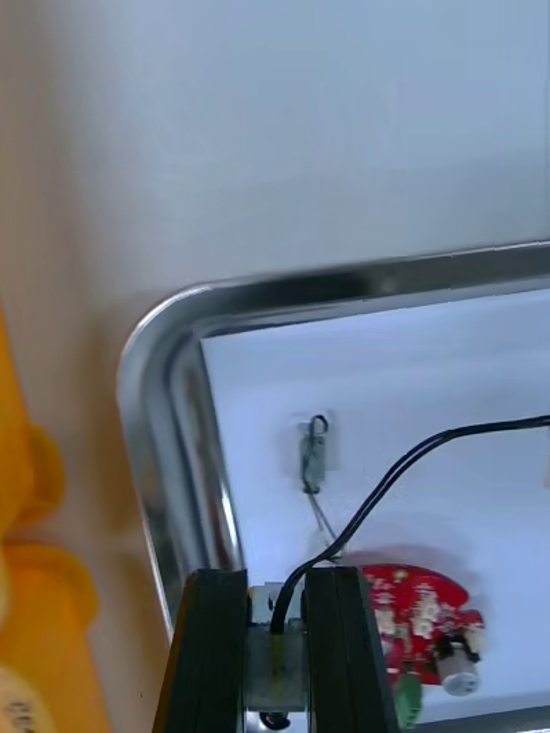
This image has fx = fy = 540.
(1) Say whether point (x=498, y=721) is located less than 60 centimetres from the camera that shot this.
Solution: yes
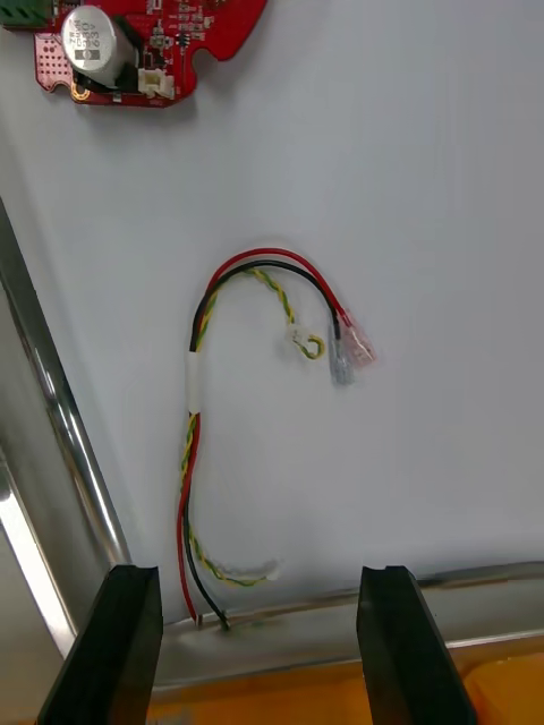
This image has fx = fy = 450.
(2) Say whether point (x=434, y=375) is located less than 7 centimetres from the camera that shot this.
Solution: no
